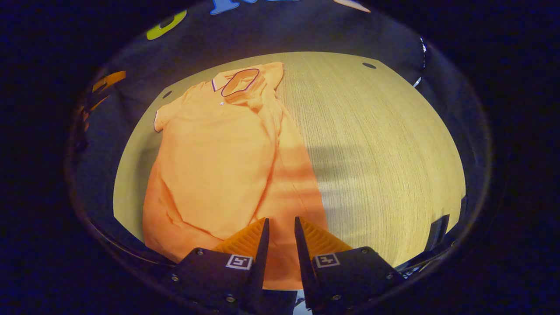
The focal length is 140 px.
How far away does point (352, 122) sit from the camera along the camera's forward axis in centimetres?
19.0

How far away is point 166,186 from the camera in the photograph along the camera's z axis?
0.586 feet

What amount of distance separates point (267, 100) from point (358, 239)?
0.257m

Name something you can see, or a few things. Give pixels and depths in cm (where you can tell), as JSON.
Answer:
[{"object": "wooden table", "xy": [372, 131], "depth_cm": 17.9}, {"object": "dark fixture", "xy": [437, 232]}, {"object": "orange polo shirt", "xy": [218, 153], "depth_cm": 19.0}]

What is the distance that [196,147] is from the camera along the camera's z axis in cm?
20.2

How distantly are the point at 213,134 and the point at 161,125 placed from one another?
20.4 cm

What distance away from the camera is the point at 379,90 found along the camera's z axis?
22.0 centimetres

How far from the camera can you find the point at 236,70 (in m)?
0.287

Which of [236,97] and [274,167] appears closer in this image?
[274,167]

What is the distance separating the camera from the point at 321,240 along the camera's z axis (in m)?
0.098

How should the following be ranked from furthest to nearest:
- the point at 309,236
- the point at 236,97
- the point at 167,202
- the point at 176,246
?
the point at 236,97 > the point at 167,202 > the point at 176,246 > the point at 309,236

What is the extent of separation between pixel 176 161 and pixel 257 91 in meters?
0.200

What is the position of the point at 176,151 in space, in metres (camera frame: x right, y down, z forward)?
(-0.173, -0.040, 0.205)

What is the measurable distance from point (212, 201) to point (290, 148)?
12.3 cm

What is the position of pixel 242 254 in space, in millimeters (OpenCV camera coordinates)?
(-24, 66, 83)

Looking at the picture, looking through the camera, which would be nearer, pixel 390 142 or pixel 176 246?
pixel 176 246

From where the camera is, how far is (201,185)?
175 mm

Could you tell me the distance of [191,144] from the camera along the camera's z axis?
0.679 ft
